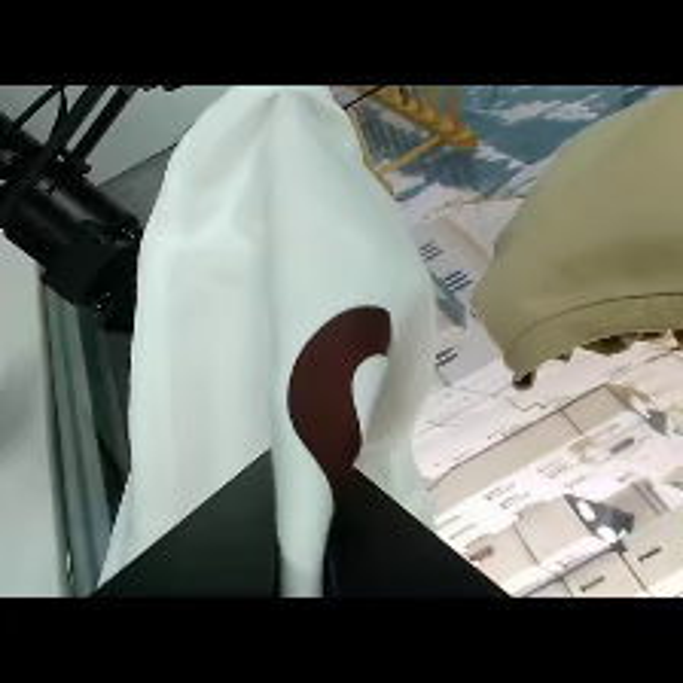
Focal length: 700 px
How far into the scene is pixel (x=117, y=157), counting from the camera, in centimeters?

113 centimeters

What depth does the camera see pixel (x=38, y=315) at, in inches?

35 inches

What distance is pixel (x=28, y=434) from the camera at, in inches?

28 inches

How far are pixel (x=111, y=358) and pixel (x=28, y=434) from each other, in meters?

0.12 meters

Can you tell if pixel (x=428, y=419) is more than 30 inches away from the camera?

no

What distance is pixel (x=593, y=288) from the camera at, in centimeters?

50 centimeters

